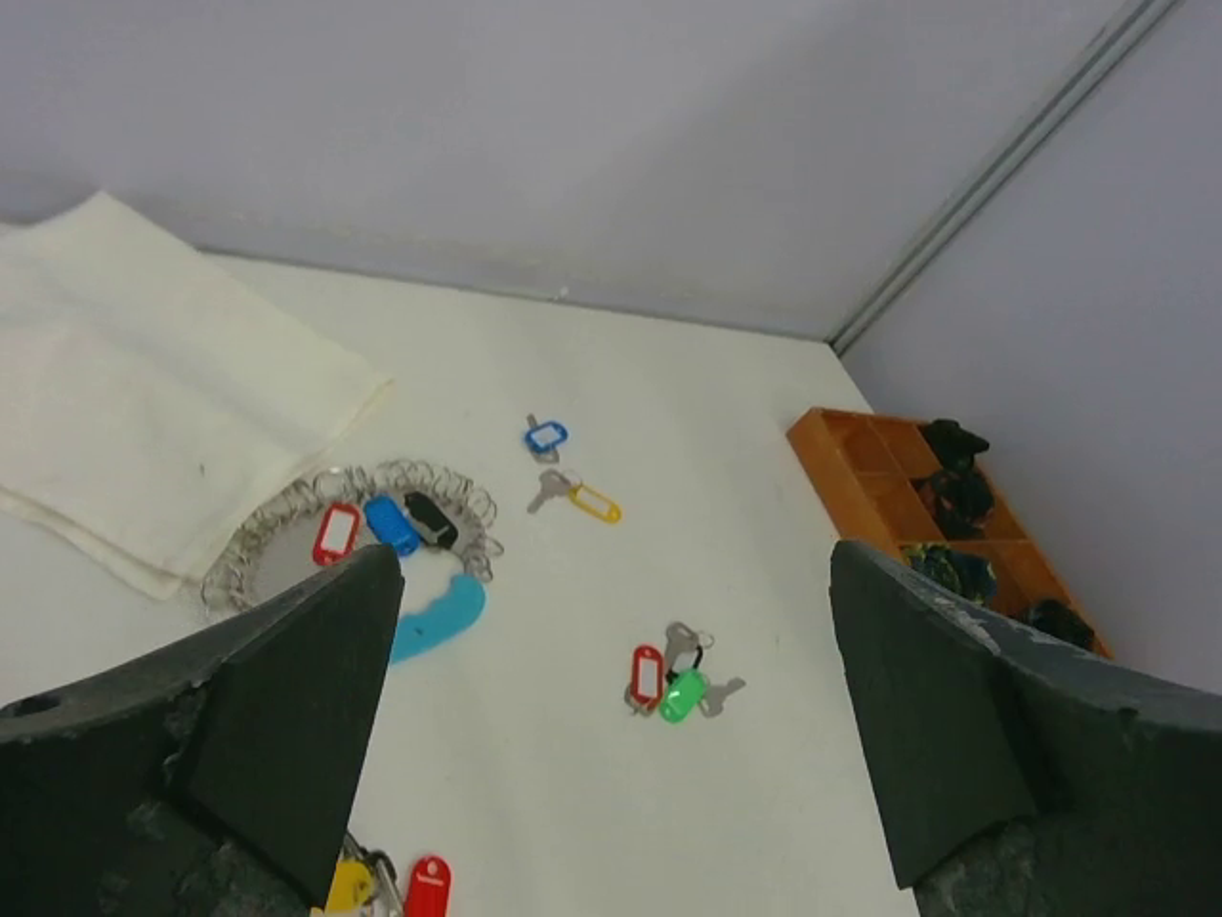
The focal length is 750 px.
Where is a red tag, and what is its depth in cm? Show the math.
Position in the image: (646, 660)
Opposite edges: (644, 707), (650, 646)
Apparent size = √((650 − 644)² + (707 − 646)²) = 61 px
Physical size ≈ 4.5 cm
Distance from the camera = focal length × physical size / apparent size = 750 × 4.5 / 61 = 55.3 cm
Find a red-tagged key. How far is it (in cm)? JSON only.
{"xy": [430, 874], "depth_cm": 38.7}
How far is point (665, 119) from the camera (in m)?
0.672
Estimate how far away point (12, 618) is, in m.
0.368
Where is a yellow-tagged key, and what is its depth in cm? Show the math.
Position in the image: (587, 497)
Opposite edges: (571, 489), (618, 517)
Apparent size = √((618 − 571)² + (517 − 489)²) = 55 px
Physical size ≈ 4.6 cm
Distance from the camera = focal length × physical size / apparent size = 750 × 4.6 / 55 = 62.7 cm
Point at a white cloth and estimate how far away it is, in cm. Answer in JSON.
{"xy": [167, 400], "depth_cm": 46.5}
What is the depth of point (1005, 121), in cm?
84.2
